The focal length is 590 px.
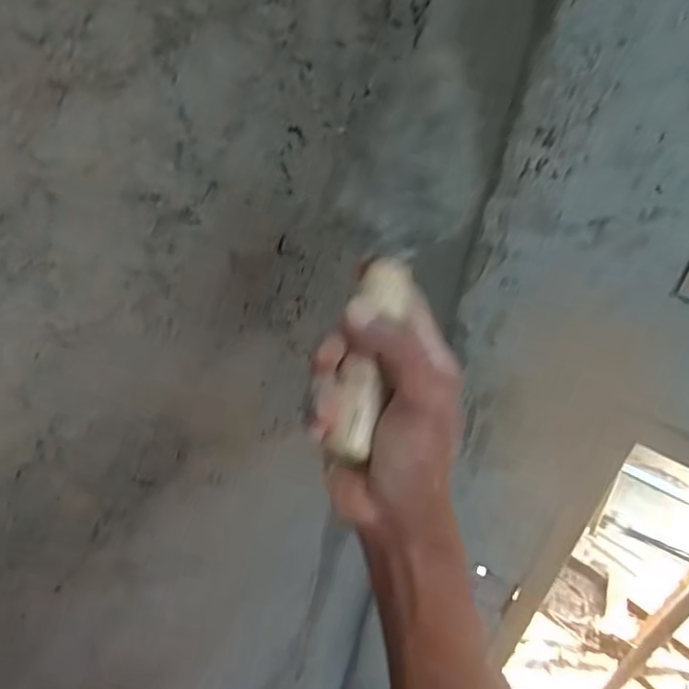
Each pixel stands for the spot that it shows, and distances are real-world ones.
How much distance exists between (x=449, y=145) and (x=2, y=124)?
0.988 feet

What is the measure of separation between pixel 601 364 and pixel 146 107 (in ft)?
2.84

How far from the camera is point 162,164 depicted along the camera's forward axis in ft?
1.67

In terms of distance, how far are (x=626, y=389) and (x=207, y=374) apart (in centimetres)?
74.5

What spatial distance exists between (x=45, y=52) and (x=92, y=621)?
1.941ft

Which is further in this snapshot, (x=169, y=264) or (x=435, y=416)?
(x=169, y=264)

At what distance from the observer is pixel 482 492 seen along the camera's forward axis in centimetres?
127.8

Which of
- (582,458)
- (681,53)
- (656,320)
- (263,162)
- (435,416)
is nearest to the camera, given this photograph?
(435,416)

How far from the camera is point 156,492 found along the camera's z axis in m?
0.68

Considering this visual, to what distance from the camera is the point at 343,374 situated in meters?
0.34

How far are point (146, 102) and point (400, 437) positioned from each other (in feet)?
1.14

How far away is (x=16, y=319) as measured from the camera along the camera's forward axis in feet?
1.48

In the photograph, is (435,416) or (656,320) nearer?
(435,416)

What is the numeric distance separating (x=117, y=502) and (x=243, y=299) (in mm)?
270

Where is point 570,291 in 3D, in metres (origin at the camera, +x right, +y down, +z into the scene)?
(0.376, -0.080, 1.046)

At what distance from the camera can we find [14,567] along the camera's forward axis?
21.36 inches

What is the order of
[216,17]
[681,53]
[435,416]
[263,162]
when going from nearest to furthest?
[435,416]
[216,17]
[263,162]
[681,53]

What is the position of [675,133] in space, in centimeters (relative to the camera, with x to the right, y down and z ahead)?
(44.8, -28.1, 88.9)

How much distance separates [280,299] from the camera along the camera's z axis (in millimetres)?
721

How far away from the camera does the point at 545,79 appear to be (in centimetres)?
96.8

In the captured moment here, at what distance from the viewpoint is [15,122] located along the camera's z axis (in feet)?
1.34

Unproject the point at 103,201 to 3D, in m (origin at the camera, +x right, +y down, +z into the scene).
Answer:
(-0.199, -0.114, 0.479)

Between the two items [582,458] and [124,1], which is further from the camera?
[582,458]
